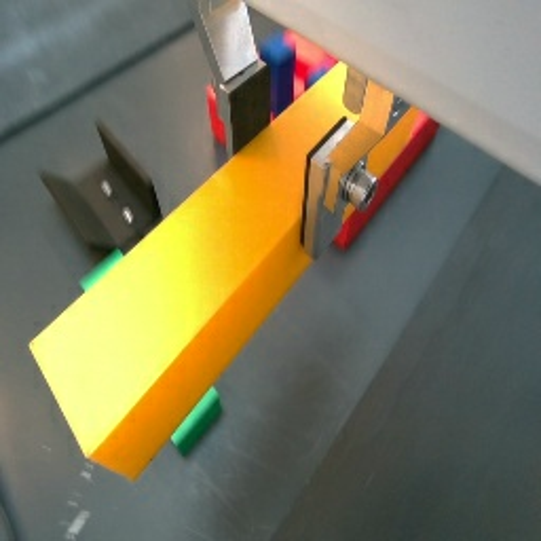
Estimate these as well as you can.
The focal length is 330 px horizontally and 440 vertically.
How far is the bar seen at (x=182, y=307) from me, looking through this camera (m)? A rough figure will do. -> 0.12 m.
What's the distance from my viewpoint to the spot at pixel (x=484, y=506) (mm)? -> 182 mm or so.
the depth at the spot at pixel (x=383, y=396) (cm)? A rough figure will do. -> It's roughly 29 cm from the lens.
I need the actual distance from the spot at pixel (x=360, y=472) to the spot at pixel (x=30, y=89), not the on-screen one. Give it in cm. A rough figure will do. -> The distance is about 59 cm.
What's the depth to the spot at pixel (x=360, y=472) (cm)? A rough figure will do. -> The depth is 25 cm.
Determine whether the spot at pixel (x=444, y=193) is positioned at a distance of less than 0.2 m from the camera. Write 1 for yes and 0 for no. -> 0
